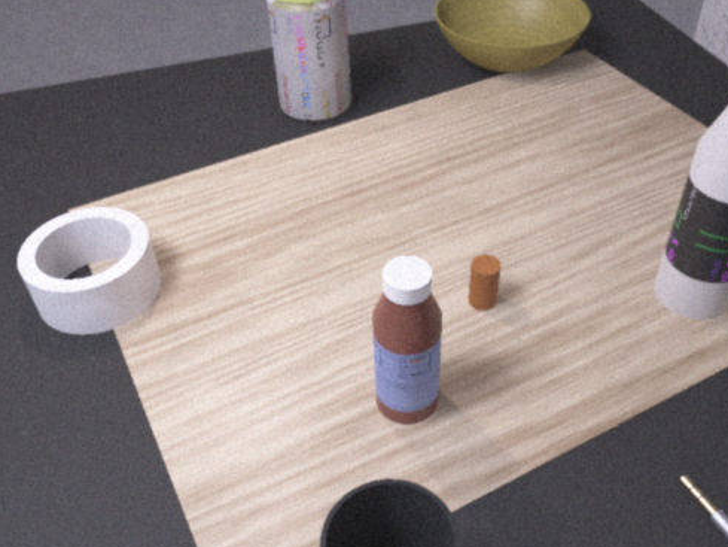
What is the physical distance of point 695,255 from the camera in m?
0.56

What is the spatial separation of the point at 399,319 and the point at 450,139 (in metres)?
0.37

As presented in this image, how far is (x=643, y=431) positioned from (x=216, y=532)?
296 mm

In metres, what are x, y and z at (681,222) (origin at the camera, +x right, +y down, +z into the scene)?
(0.236, -0.038, 0.563)

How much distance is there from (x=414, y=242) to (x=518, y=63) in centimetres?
29.2

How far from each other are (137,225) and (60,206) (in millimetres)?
150

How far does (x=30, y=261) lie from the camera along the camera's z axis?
605 mm

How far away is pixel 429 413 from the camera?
1.765ft

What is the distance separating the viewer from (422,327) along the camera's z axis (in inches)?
18.69

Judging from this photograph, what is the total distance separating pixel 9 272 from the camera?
67.2 cm

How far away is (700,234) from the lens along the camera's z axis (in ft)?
1.80

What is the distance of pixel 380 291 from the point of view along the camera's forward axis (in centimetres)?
63.4

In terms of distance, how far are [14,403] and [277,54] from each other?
16.66 inches

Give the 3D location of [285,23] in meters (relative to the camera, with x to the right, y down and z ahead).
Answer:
(-0.077, -0.246, 0.750)

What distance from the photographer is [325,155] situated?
0.78m

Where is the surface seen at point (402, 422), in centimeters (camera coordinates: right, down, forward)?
(2.7, 10.5, 53.6)

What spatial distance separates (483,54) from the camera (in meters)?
0.84
